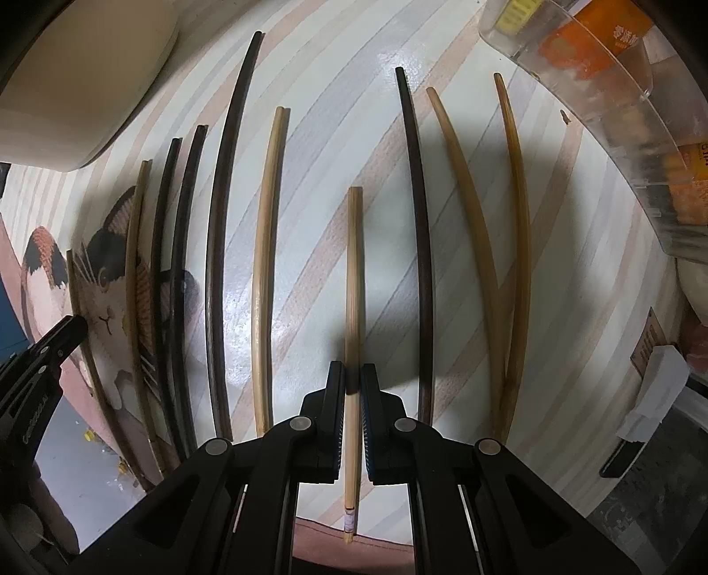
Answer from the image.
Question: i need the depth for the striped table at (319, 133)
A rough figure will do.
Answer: 111 millimetres.

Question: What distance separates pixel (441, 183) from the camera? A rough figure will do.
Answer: 110 millimetres.

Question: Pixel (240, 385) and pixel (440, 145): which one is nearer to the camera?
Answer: Closer: pixel (440, 145)

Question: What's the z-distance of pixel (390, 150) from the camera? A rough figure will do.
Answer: Depth: 110 millimetres.

